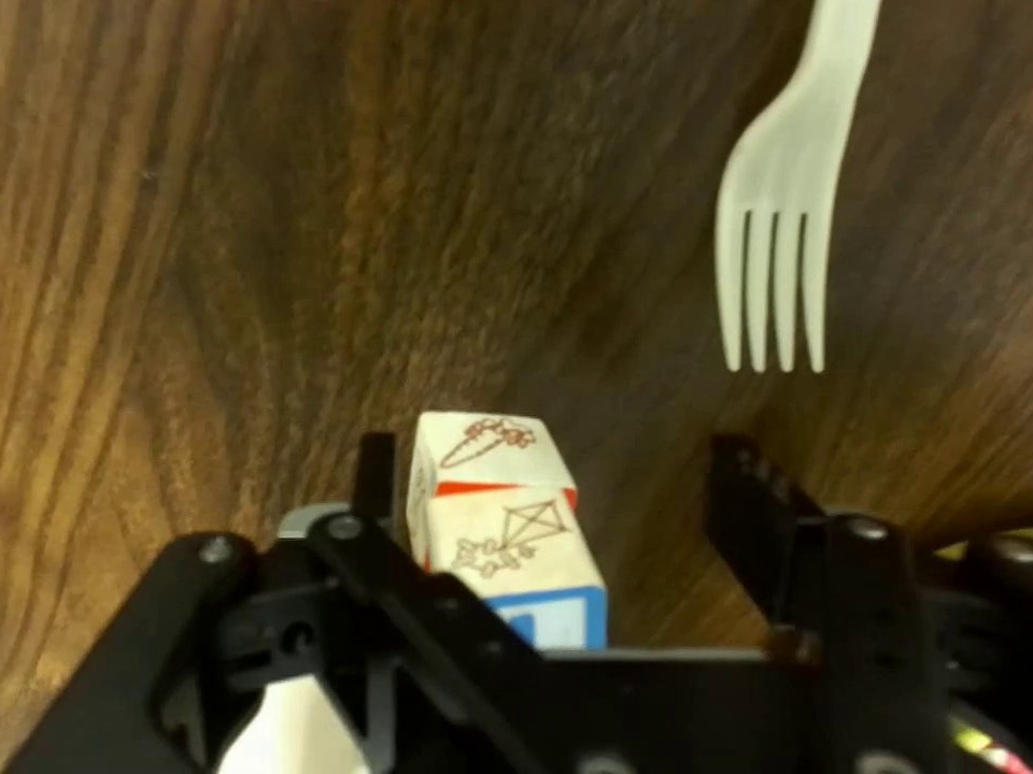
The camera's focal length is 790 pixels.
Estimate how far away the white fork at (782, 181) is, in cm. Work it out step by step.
True size ≈ 2.5 cm
Edge pixels: (723, 173), (837, 190)
Apparent size = sqrt((837 - 723)^2 + (190 - 173)^2) = 115 px
Distance from the camera = focal length * true size / apparent size = 790 * 2.5 / 115 = 17.2 cm
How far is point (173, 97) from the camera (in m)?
0.15
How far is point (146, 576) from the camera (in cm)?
10.8
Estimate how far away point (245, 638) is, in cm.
11.1
